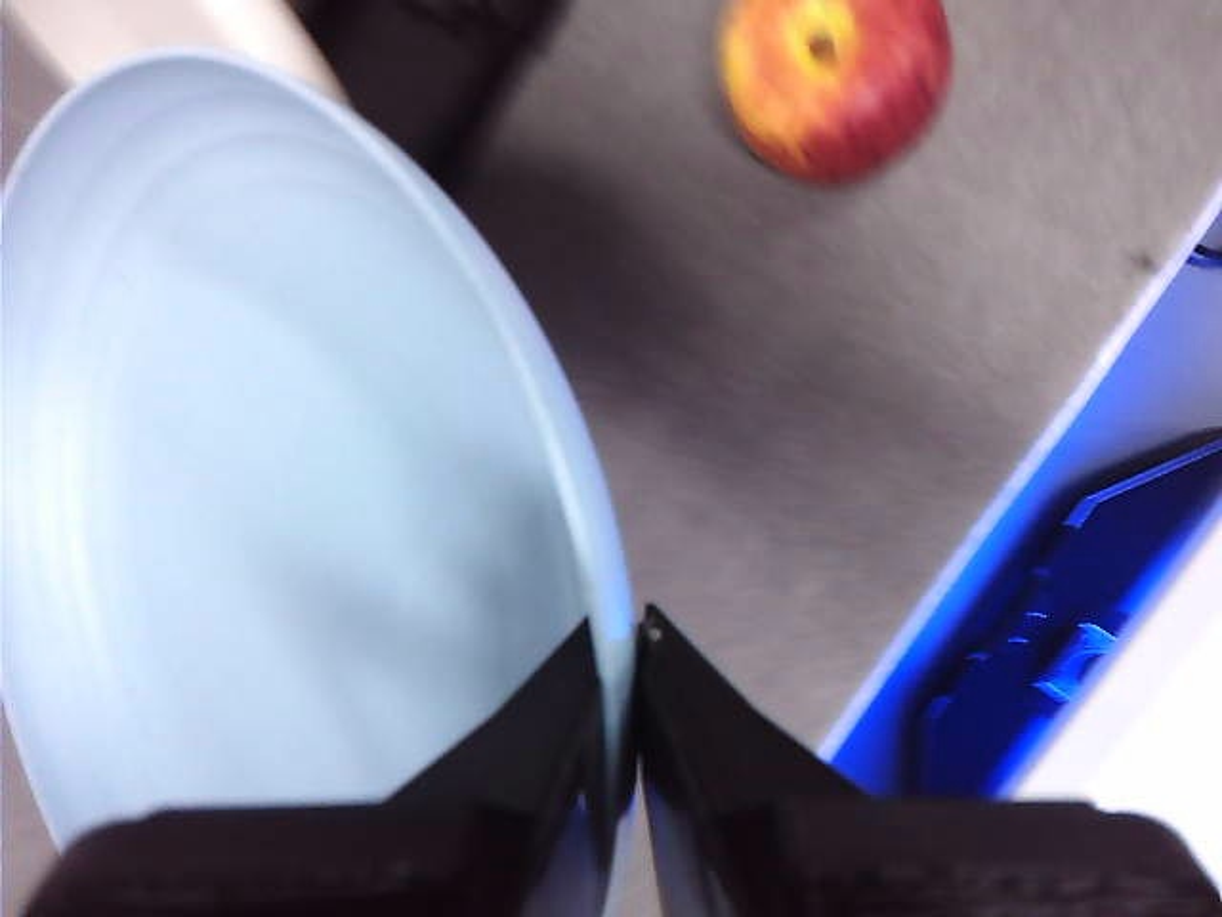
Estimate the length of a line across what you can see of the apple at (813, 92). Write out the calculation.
True size ≈ 7.5 cm
Edge pixels: (722, 92), (946, 92)
Size in the image = 946 − 722 = 224 px
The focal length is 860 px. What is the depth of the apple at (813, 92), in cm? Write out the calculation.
Distance = focal length × true size ÷ size in the image = 860 × 7.5 ÷ 224 = 28.8 cm
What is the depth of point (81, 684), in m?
0.221
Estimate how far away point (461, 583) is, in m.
0.166
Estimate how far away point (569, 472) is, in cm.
11.3
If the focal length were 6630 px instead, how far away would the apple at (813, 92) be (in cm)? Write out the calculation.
Distance = focal length × true size ÷ size in the image = 6630 × 7.5 ÷ 224 = 222.0 cm
